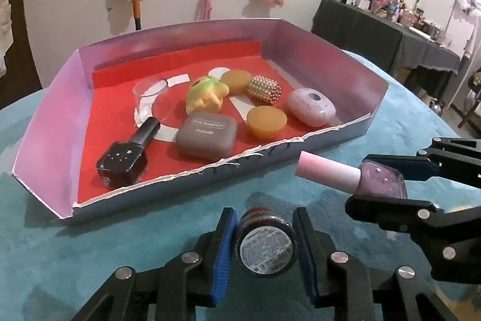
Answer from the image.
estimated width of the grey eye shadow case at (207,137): 48 millimetres.
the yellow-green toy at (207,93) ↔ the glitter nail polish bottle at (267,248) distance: 157 millimetres.
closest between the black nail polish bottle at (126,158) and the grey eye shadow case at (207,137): The black nail polish bottle.
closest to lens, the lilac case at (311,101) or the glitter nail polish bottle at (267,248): The glitter nail polish bottle.
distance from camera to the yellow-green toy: 203 millimetres.
